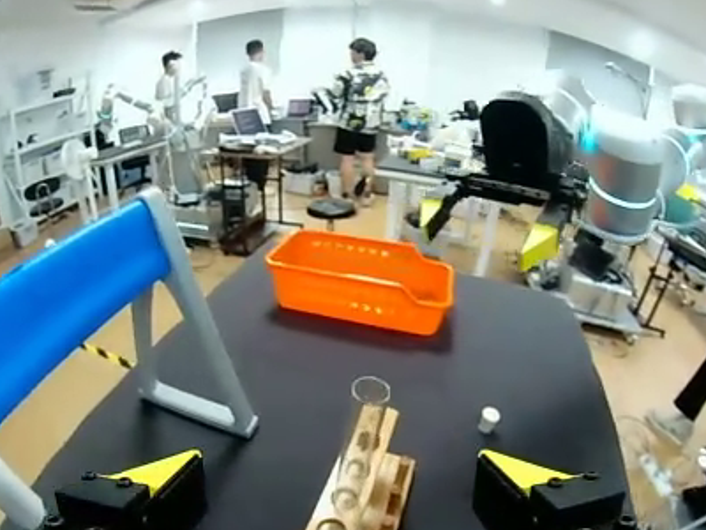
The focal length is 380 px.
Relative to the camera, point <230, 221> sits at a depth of 2.7m.
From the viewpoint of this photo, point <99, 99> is 3.9m away.
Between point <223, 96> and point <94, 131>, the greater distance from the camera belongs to point <223, 96>.
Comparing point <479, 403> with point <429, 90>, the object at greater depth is point <429, 90>.
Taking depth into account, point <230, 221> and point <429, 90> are 3.4m apart.
